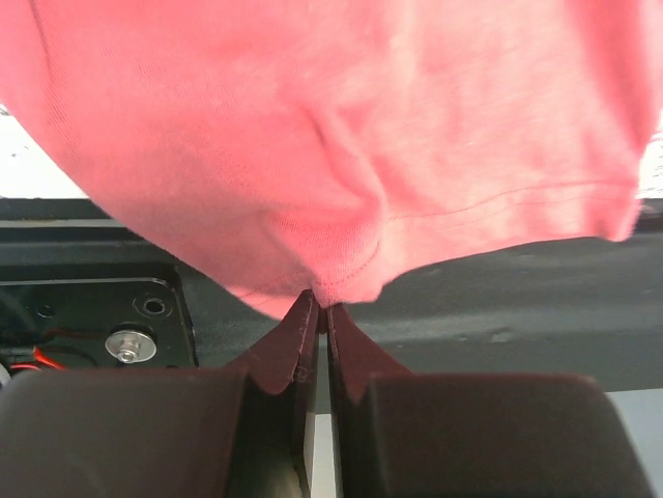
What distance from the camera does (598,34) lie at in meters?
0.118

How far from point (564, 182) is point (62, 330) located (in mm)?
200

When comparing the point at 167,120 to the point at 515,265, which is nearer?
the point at 167,120

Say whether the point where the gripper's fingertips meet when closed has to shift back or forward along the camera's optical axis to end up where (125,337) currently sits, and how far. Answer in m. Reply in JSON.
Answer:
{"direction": "forward", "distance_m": 0.018}

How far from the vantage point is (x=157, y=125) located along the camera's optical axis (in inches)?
4.64

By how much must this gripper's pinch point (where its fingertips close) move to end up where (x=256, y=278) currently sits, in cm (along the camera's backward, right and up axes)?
(-0.1, -2.3, 0.9)

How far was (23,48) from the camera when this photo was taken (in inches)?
4.04

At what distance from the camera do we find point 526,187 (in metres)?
0.143

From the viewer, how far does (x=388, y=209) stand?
142mm

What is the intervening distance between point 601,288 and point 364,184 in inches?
5.35

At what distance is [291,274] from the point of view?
14.3cm

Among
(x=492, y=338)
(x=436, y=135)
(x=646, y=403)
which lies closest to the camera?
(x=436, y=135)

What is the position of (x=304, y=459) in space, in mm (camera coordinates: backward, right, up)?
(-61, -3, -31)

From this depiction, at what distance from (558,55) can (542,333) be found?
13.6 cm

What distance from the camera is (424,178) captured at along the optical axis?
5.38 inches

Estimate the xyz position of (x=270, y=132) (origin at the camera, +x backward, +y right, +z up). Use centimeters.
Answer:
(-12.3, -1.6, 3.6)

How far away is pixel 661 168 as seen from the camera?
0.146 m

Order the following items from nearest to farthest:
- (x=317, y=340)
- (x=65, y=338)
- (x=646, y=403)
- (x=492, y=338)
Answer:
(x=317, y=340) < (x=65, y=338) < (x=492, y=338) < (x=646, y=403)

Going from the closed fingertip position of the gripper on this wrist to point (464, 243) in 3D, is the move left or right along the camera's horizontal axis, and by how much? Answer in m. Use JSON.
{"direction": "right", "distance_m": 0.056}

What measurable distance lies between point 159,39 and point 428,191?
0.305 ft

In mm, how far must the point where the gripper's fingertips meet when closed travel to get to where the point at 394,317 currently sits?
50

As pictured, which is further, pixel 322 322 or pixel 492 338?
pixel 492 338

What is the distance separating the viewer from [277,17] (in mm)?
106

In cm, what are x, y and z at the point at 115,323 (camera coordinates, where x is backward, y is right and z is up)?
(-16.3, -8.4, -2.8)

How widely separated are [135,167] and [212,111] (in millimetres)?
30

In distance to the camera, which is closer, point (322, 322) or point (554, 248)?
point (322, 322)

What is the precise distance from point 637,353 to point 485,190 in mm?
165
